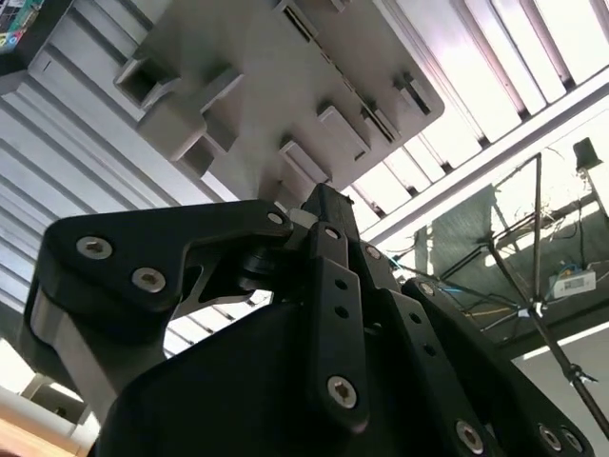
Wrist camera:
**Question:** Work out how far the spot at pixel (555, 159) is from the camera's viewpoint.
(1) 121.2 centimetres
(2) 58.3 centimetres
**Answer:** (1) 121.2 centimetres

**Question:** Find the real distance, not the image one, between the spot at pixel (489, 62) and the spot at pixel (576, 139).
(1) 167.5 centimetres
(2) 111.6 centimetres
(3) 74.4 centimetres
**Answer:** (2) 111.6 centimetres

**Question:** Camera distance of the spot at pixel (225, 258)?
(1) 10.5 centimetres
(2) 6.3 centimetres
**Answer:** (1) 10.5 centimetres

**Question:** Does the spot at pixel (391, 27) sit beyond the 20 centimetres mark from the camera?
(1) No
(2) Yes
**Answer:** (2) Yes

